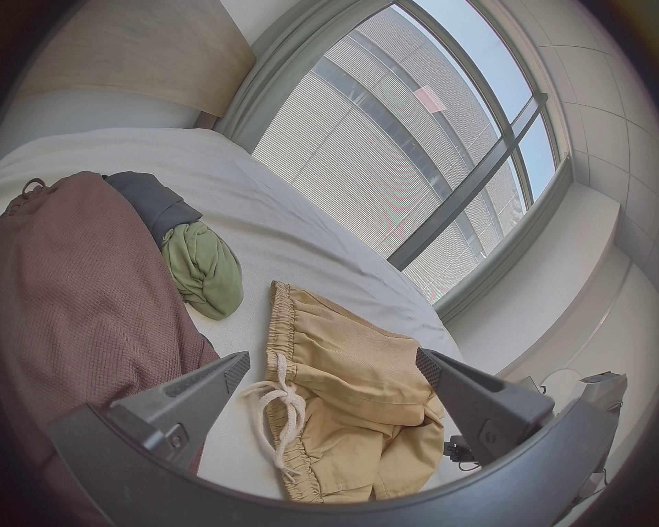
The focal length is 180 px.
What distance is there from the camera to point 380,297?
60.2 cm

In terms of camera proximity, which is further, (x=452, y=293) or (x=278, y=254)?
(x=452, y=293)

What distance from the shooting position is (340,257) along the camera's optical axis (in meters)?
0.591

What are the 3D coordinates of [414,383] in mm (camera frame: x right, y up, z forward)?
(113, -159, 194)

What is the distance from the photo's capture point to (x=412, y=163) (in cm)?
110.5

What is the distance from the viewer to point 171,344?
110 millimetres

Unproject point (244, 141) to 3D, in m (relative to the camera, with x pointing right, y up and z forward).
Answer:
(-0.476, 0.688, 0.825)

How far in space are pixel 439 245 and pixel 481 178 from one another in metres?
0.670

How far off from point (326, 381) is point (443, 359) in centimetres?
13.0

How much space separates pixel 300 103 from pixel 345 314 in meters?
1.209

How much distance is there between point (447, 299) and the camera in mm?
1570

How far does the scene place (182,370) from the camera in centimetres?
11.0

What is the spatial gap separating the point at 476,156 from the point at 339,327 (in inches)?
69.92

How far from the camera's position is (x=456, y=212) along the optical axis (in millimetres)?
1192

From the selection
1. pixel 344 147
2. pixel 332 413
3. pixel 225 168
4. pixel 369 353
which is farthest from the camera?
pixel 344 147

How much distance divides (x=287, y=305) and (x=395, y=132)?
4.280ft

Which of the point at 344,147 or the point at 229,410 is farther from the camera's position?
the point at 344,147

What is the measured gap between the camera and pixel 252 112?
72.3cm

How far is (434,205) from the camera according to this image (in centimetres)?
128.8

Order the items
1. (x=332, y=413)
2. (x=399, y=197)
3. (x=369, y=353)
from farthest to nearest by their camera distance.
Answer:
(x=399, y=197) > (x=369, y=353) > (x=332, y=413)

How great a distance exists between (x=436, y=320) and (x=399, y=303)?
56.6cm

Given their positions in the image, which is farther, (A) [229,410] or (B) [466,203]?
(B) [466,203]

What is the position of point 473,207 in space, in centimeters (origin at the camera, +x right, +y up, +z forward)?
(123.8, 48.3, 123.1)
